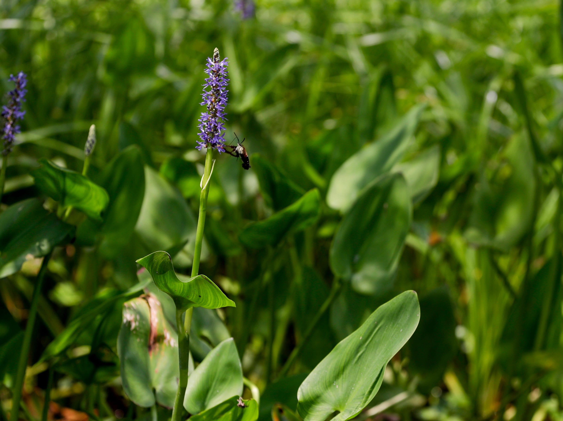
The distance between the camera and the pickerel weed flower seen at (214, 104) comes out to 61 centimetres.
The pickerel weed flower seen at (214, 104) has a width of 2 centimetres.
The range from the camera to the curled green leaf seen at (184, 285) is 62 centimetres.
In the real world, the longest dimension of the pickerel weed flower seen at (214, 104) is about 8 centimetres.
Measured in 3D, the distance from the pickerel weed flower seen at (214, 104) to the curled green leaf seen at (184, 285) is 16 centimetres.
